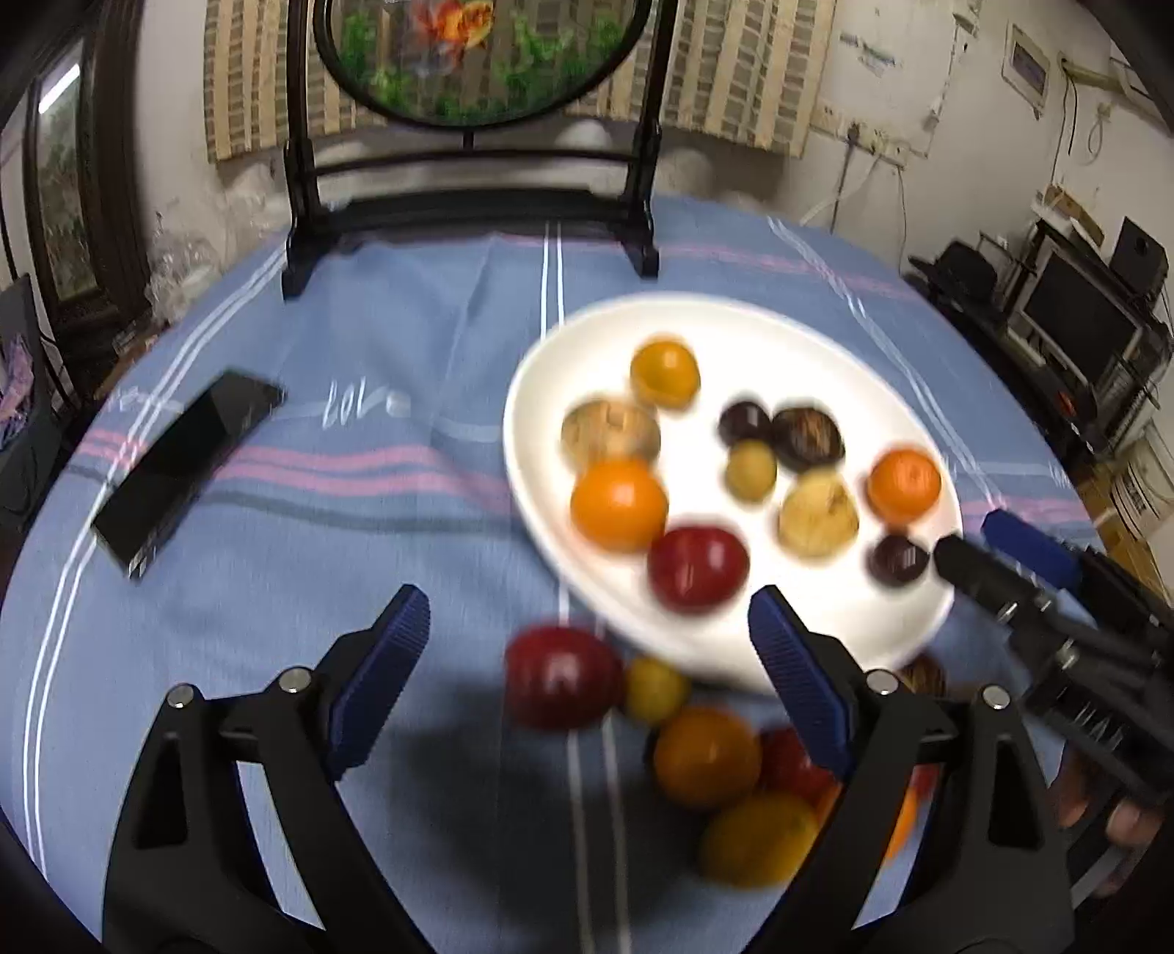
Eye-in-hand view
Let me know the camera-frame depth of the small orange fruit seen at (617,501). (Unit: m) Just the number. 0.167
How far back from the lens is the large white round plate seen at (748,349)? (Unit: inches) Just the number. 11.3
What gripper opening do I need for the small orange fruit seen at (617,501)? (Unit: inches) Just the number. 1.5
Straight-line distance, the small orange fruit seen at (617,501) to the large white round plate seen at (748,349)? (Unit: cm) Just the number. 18.2
